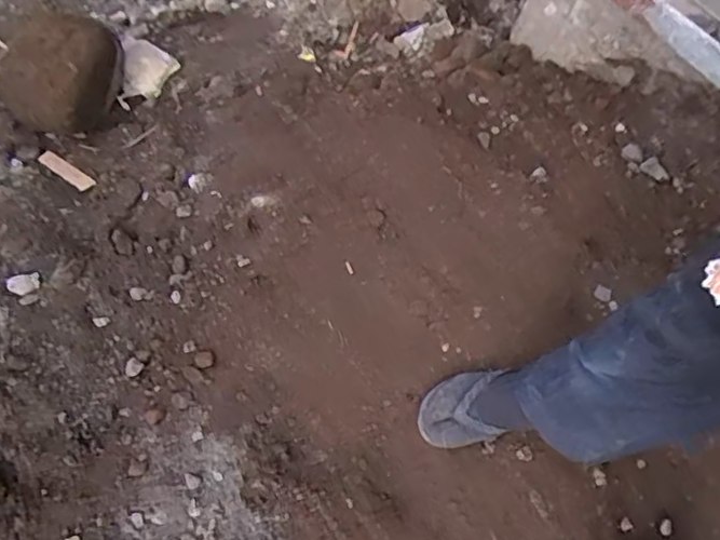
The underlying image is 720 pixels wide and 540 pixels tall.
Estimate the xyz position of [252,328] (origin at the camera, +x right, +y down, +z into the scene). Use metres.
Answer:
(-0.168, 0.092, 0.998)

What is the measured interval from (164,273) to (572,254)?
693 millimetres

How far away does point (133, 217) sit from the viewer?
112.9cm

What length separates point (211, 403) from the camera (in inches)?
36.99

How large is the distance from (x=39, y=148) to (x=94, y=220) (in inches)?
8.02

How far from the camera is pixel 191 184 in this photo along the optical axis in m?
1.173

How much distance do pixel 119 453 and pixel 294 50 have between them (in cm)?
89.0

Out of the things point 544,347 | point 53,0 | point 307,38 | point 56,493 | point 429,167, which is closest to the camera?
point 56,493

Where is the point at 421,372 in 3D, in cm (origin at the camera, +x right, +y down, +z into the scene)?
(9.3, 15.4, 96.6)

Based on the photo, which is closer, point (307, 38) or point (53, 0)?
point (307, 38)

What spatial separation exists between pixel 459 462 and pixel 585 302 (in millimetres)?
358

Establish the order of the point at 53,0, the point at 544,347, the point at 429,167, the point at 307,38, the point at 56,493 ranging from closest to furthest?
the point at 56,493, the point at 544,347, the point at 429,167, the point at 307,38, the point at 53,0

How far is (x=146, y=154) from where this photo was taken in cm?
121.8

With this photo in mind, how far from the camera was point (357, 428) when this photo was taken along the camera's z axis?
0.928 m

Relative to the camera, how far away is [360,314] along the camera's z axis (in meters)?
1.012

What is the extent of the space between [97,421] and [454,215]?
2.174ft

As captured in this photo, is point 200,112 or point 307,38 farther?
point 307,38

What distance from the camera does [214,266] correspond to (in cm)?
106.9

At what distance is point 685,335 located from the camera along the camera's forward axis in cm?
57.9

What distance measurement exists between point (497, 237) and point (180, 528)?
0.676 meters

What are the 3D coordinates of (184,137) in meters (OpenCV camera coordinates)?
(-0.337, -0.253, 1.225)

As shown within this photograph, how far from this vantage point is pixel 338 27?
142.3 centimetres
